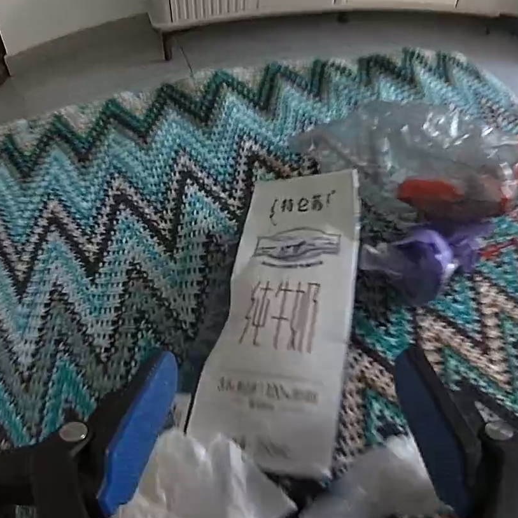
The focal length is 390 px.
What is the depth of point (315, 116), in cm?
26.3
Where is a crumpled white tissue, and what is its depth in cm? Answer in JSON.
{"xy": [196, 503], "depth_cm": 10.7}
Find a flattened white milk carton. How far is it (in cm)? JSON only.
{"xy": [285, 324], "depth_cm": 14.6}
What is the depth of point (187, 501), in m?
0.11
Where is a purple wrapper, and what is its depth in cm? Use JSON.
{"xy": [431, 254], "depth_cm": 16.1}
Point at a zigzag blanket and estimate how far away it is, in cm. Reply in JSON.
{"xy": [5, 267], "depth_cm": 18.3}
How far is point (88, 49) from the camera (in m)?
1.23
